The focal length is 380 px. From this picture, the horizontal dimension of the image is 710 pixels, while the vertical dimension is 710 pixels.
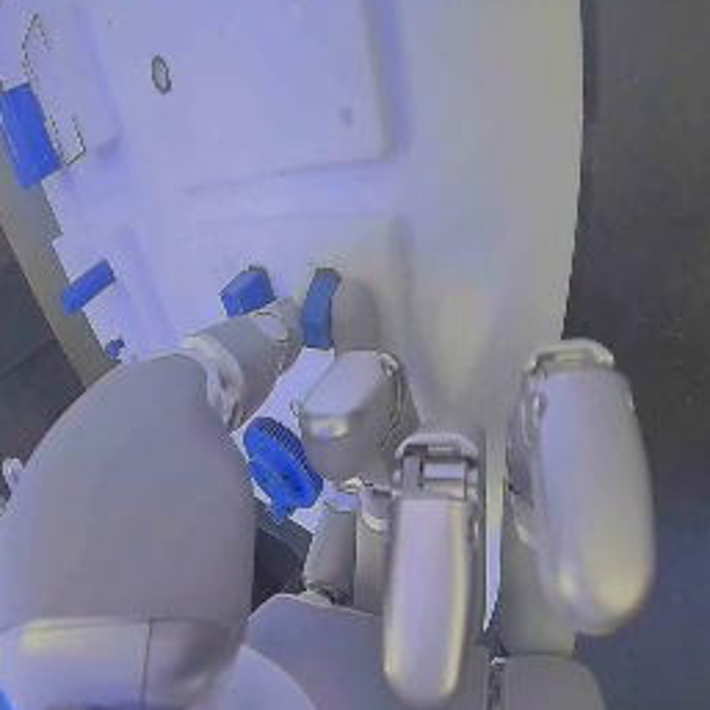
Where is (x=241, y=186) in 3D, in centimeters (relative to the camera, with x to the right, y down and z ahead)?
(-4.4, -5.5, 14.2)

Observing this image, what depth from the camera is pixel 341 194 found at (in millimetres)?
121

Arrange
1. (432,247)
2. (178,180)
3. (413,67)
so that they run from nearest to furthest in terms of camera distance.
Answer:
1. (413,67)
2. (432,247)
3. (178,180)

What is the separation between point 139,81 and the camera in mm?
136

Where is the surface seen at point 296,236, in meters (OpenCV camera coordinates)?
(-0.021, -0.036, 0.137)

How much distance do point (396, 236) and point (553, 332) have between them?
5.4cm

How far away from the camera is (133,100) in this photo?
146mm

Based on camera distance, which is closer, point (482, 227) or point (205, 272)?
point (482, 227)

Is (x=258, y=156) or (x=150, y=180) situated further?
(x=150, y=180)

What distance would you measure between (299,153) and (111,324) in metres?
0.243

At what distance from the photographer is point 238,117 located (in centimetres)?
11.9

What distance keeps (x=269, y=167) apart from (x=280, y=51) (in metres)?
0.033

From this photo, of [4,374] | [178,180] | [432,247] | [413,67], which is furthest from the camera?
[4,374]

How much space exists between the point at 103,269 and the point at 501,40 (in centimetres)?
25.6

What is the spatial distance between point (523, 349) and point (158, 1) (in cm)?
16.8

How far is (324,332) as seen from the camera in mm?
128

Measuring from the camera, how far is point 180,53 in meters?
0.117

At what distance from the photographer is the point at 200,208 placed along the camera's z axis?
161mm

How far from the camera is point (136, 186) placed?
0.181 meters

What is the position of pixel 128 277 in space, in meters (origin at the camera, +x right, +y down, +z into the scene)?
(-0.149, -0.044, 0.218)

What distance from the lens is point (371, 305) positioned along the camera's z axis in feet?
0.429

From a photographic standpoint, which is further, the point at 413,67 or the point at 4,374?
the point at 4,374

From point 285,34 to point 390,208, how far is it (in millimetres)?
54
